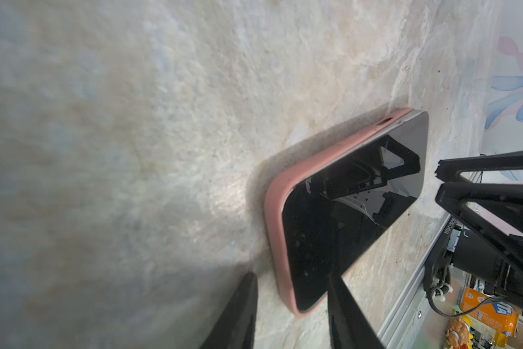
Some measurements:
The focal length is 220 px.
Q: I need the approach-axis distance from the fingertips to the pink case located at (275, 216). Answer in a sentence.
A: Ignoring sideways offset, the pink case located at (275, 216) is ahead of the fingertips along the approach axis by 0.5 cm.
Q: Does the extended centerline of the gripper come within 2 cm of the pink case located at (275, 216)? Reply YES or NO.
A: NO.
